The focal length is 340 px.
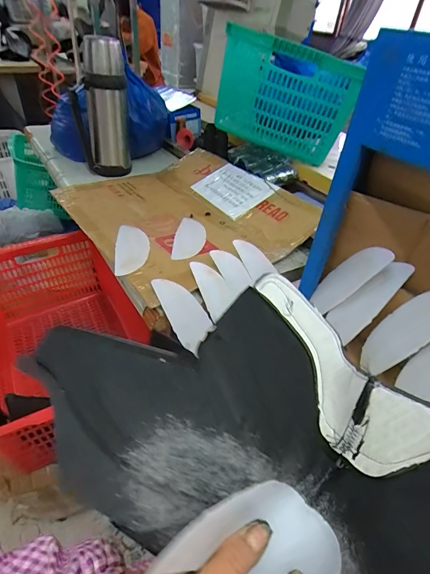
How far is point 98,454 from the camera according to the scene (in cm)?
19.8

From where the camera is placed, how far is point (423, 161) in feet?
1.357

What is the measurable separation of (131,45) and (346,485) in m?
2.786

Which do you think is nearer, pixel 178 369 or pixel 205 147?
pixel 178 369

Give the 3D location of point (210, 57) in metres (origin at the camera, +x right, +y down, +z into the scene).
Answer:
(-0.026, -1.230, 1.797)

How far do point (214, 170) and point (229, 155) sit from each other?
11.4cm

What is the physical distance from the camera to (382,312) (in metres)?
0.550

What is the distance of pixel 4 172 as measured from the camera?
1.901 m

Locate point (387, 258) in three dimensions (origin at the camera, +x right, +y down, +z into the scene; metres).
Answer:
(0.270, -0.045, 0.528)

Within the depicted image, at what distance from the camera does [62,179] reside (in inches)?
39.49

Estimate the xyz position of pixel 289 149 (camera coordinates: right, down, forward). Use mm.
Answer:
(216, -401, 977)

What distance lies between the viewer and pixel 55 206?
1530 mm

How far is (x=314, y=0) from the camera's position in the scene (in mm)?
1275

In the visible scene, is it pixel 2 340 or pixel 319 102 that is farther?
pixel 2 340

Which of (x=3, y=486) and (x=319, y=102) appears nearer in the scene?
(x=3, y=486)

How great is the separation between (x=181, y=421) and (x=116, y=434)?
0.136ft

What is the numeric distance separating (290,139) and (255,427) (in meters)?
0.907

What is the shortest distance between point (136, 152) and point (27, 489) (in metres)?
1.037

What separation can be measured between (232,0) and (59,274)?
1.384 metres

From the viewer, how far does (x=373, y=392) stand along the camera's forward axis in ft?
0.785

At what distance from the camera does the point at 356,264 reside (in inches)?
22.59

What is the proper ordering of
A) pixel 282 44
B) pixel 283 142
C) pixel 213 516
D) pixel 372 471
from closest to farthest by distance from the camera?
pixel 213 516, pixel 372 471, pixel 282 44, pixel 283 142

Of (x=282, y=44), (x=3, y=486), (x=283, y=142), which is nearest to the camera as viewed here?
(x=3, y=486)
